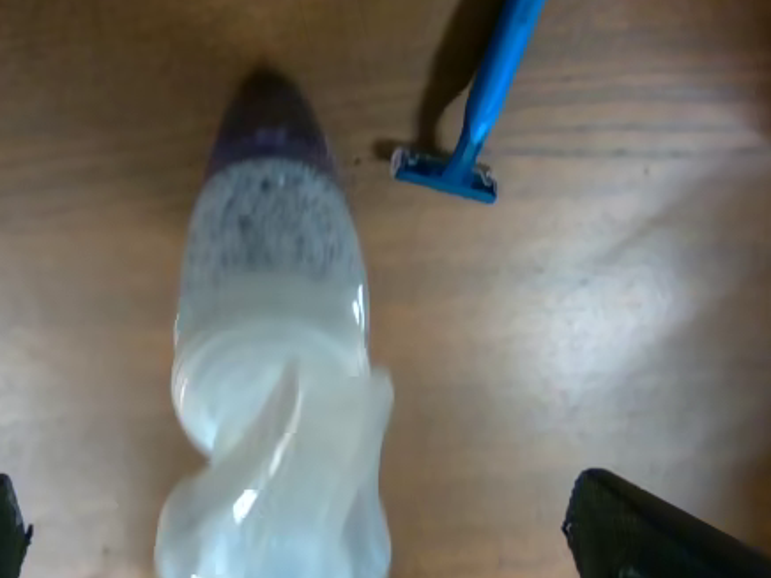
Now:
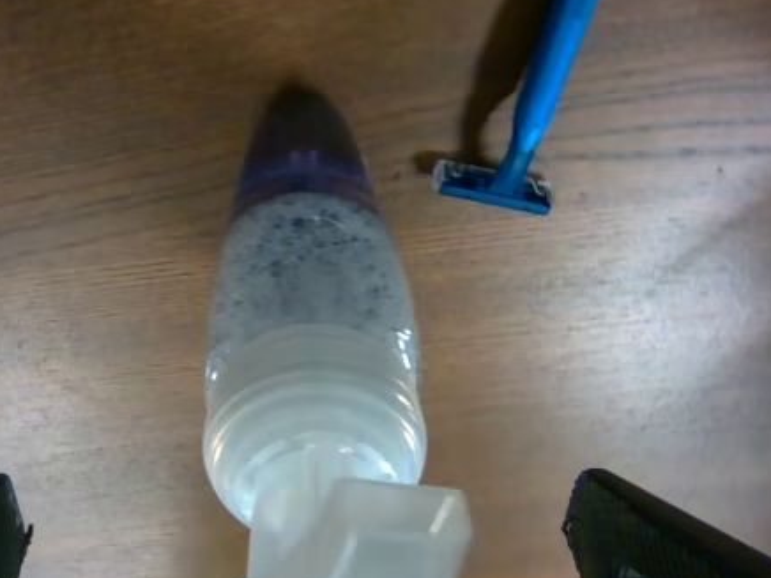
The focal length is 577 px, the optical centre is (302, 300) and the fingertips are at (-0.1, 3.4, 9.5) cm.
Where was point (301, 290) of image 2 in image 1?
[265, 244]
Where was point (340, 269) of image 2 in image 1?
[300, 227]
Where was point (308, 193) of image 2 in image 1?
[275, 157]
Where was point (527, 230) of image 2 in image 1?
[475, 218]
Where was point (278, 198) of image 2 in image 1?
[248, 160]
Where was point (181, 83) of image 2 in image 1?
[158, 61]
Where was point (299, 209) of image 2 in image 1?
[267, 172]
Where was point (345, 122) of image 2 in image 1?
[311, 107]
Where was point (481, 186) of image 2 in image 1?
[434, 173]
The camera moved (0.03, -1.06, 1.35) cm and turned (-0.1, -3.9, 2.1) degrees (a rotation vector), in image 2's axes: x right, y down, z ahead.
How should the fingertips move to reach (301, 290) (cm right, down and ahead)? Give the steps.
Match in image 1: (265, 244)
Lens distortion: small
Without the rotation = (265, 244) rotated by (0.1, 3.9, -2.1) degrees = (302, 244)
Shift in y = 244 − 290 = -46 px
Pixels from centre = 244 − 300 = -56 px
Depth = (focal length × move down − pixels from centre × move ahead) / shift = (577 × (-1.06) − (-56) × 1.35) / (-46) = (-611.62 − (-75.6)) / (-46) = -536.02 / (-46) = 11.7 cm
Right of the camera = (x − centre x) × depth / focal length = (301 − 302) × 11.7 / 577 = 0.0 cm
Down from the camera = (y − centre y) × depth / focal length = (290 − 300) × 11.7 / 577 = -0.2 cm
From the fingertips = (right, down, depth) − fingertips = (0.0, -0.2, 11.7) − (-0.1, 3.4, 9.5) = (0.1, -3.6, 2.2) cm
If I closed now, would that point be between the fingertips? no
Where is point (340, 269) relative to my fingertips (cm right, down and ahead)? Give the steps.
Match in image 1: (300, 227)
Lens distortion: small
Without the rotation = (300, 227) rotated by (0.1, 3.9, -2.1) degrees = (337, 225)
Shift in y = 225 − 269 = -44 px
Pixels from centre = 225 − 300 = -75 px
Depth = (focal length × move down − pixels from centre × move ahead) / shift = (577 × (-1.06) − (-75) × 1.35) / (-44) = (-611.62 − (-101.25)) / (-44) = -510.37 / (-44) = 11.6 cm
Right of the camera = (x − centre x) × depth / focal length = (340 − 302) × 11.6 / 577 = 0.8 cm
Down from the camera = (y − centre y) × depth / focal length = (269 − 300) × 11.6 / 577 = -0.6 cm
From the fingertips = (right, down, depth) − fingertips = (0.8, -0.6, 11.6) − (-0.1, 3.4, 9.5) = (0.9, -4.0, 2.1) cm
If I closed now, would that point be between the fingertips? no
